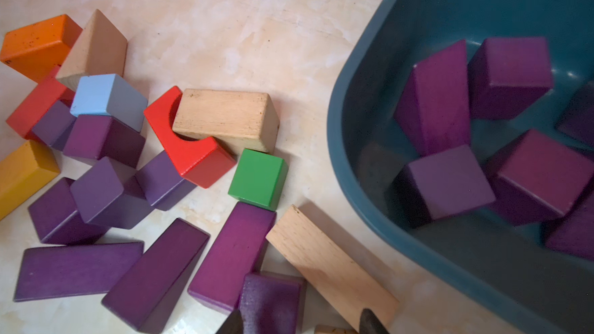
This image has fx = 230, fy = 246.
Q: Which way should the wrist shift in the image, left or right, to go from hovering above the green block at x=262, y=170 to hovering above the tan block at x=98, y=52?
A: left
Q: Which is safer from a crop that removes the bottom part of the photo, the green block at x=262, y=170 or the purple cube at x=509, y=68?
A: the purple cube
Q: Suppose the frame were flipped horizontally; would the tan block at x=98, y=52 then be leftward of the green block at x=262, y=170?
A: no
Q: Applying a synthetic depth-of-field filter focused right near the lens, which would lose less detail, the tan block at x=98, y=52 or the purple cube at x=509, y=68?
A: the purple cube
